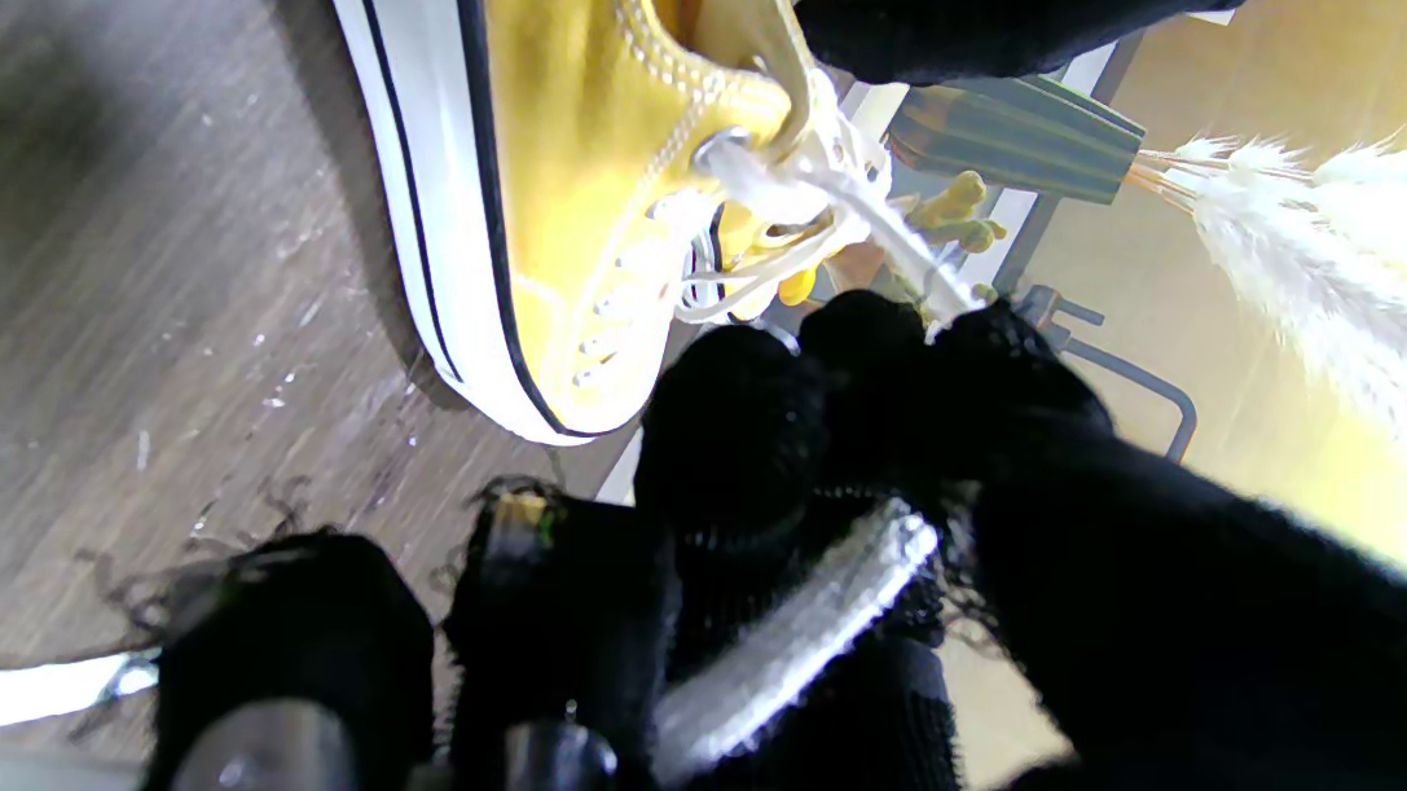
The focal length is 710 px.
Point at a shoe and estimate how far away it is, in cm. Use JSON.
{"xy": [599, 93], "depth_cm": 11.9}
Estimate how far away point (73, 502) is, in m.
0.128
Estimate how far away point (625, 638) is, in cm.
6.5
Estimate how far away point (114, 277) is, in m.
0.113
